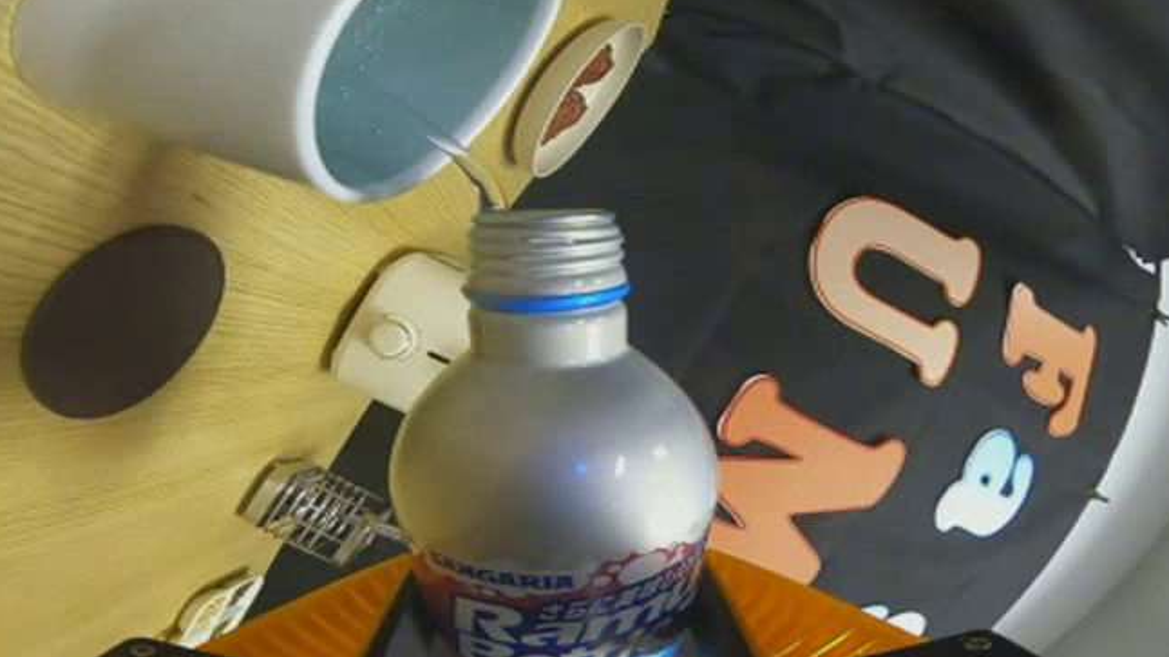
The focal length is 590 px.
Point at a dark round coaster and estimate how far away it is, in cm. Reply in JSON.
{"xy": [122, 317], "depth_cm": 18.3}
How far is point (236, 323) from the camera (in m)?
0.278
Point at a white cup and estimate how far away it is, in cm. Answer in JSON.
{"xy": [306, 31], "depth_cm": 6.7}
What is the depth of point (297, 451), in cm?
49.1
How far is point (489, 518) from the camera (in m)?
0.097
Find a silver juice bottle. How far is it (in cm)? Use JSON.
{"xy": [556, 471], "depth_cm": 9.6}
